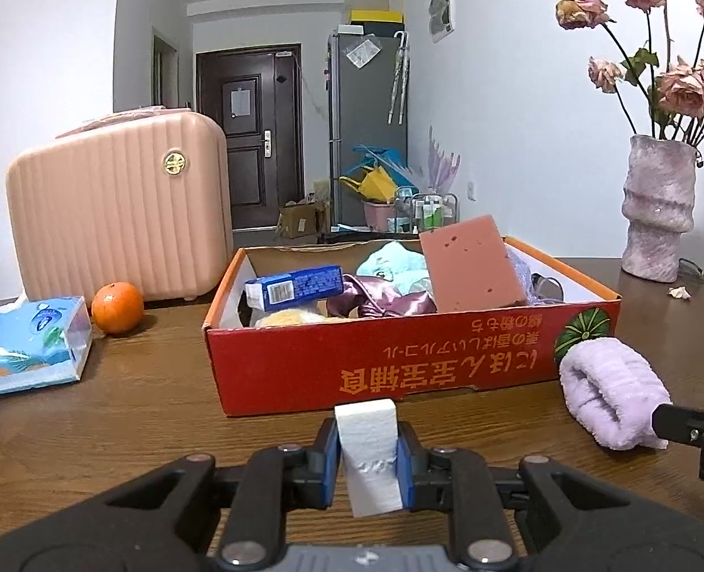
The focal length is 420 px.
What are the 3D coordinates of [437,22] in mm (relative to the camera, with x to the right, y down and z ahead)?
(456, -1498, 2007)

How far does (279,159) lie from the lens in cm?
451.5

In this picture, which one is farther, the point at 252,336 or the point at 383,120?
the point at 383,120

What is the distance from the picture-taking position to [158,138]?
42.6cm

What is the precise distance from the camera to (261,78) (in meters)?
4.18

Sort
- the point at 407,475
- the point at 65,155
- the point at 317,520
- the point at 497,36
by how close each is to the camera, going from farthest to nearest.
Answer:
the point at 497,36 → the point at 65,155 → the point at 317,520 → the point at 407,475

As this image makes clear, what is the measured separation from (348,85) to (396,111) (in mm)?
392

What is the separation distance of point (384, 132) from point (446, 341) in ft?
9.43

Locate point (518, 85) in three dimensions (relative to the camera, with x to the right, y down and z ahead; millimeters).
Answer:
(602, -758, 1354)

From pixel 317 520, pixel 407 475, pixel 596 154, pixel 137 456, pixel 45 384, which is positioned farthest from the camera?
pixel 596 154

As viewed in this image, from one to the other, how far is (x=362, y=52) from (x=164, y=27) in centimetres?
184.8

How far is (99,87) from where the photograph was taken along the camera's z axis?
6.875 ft

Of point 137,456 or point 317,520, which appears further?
point 137,456

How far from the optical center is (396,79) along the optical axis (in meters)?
2.78

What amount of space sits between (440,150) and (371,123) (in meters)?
0.80

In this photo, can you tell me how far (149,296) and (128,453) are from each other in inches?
11.07

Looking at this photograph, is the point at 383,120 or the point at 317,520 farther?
the point at 383,120

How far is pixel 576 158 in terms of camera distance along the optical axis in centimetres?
109.0

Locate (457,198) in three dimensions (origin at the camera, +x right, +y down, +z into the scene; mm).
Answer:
(532, -454, 2077)

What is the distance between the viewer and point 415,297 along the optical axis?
1.106 feet

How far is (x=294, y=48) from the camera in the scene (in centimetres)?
407.6

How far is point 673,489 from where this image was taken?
0.596 ft

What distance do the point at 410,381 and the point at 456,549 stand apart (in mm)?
236
